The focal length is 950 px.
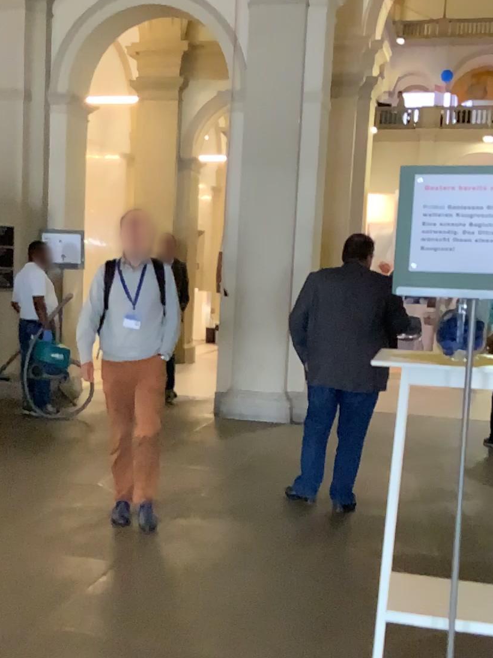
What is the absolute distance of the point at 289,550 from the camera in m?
4.93

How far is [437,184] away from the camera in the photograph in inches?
118

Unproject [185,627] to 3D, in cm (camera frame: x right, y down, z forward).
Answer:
(-25, 121, 384)

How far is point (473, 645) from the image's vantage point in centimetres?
375

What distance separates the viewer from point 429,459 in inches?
135

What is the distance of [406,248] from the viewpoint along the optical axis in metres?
3.05

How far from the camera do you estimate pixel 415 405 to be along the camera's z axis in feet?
10.7

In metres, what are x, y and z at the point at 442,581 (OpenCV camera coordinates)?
(0.76, 0.98, 3.71)

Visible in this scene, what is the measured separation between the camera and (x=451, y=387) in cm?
316

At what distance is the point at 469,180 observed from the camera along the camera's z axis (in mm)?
2968

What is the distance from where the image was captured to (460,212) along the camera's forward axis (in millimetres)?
2993
